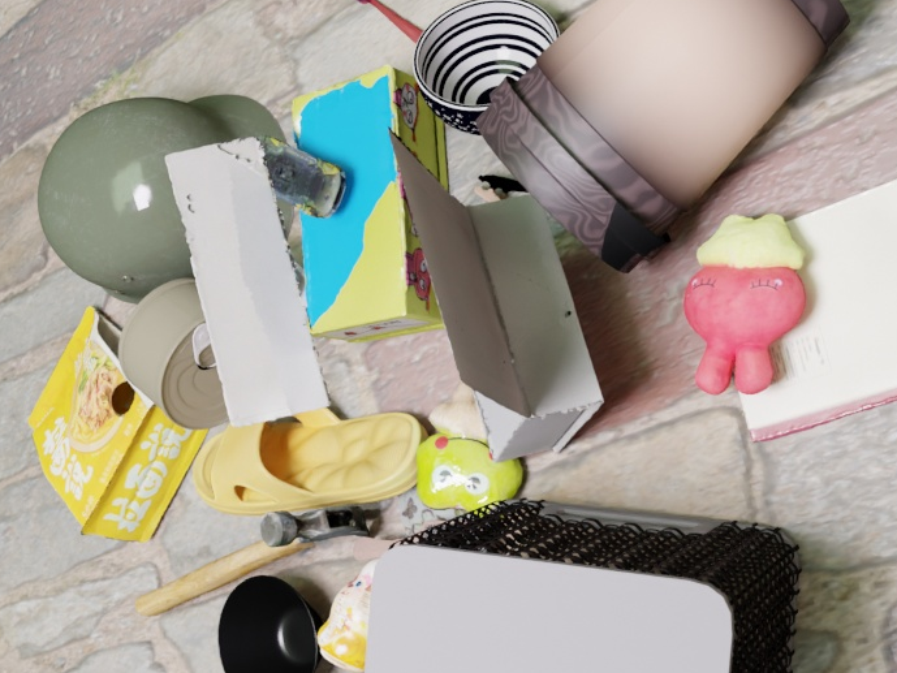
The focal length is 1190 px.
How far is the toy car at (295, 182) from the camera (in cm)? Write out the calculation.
Endpoints: (256, 140), (346, 181)
Real span ≈ 8.5 cm
Span in the image = √((346 − 256)² + (181 − 140)²) = 99 px
Depth = focal length × real span / span in the image = 1190 × 8.5 / 99 = 102.2 cm
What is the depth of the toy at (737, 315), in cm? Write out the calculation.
Endpoints: (747, 216), (748, 395)
Real span ≈ 12.9 cm
Span in the image = √((748 − 747)² + (395 − 216)²) = 179 px
Depth = focal length × real span / span in the image = 1190 × 12.9 / 179 = 85.8 cm
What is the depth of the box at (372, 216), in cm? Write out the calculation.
Endpoints: (365, 73), (384, 338)
Real span ≈ 23.4 cm
Span in the image = √((384 − 365)² + (338 − 73)²) = 266 px
Depth = focal length × real span / span in the image = 1190 × 23.4 / 266 = 104.7 cm
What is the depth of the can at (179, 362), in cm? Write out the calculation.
Endpoints: (163, 283), (206, 429)
Real span ≈ 14.4 cm
Span in the image = √((206 − 163)² + (429 − 283)²) = 152 px
Depth = focal length × real span / span in the image = 1190 × 14.4 / 152 = 112.7 cm
